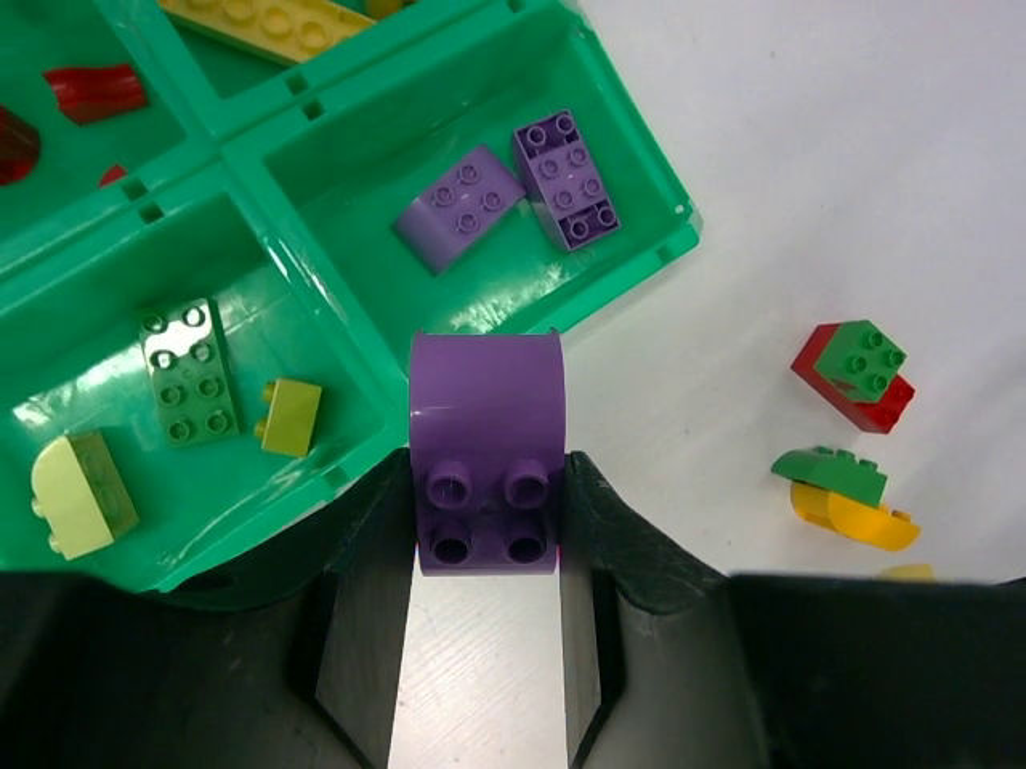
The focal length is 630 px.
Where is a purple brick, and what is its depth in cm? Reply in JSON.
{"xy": [561, 177], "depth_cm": 30.0}
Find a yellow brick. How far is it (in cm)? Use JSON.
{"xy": [84, 500], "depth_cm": 25.0}
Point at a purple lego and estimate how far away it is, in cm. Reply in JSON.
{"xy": [486, 393], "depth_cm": 12.4}
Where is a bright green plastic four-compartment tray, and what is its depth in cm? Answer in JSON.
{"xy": [273, 177], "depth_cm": 23.4}
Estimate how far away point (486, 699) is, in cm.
32.4
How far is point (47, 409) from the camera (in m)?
0.275
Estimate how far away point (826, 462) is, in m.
0.328
